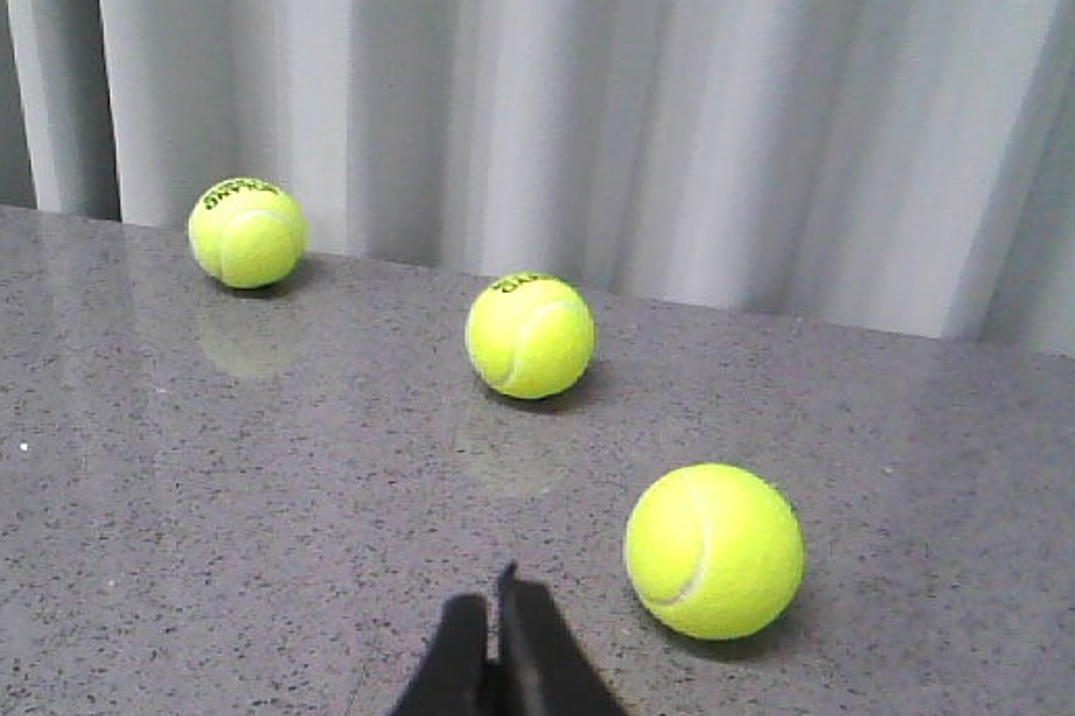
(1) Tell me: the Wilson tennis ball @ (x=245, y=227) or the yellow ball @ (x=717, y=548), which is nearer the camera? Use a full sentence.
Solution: Between the Wilson tennis ball @ (x=245, y=227) and the yellow ball @ (x=717, y=548), the one more in the foreground is the yellow ball.
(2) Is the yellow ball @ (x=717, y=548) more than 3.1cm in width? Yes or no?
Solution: yes
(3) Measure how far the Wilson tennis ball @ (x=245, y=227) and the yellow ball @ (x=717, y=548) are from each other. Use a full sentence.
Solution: The distance separating the Wilson tennis ball @ (x=245, y=227) and the yellow ball @ (x=717, y=548) is roughly 35.4cm.
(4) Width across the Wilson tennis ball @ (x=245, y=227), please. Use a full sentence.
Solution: The width across the Wilson tennis ball @ (x=245, y=227) works out to 6.6cm.
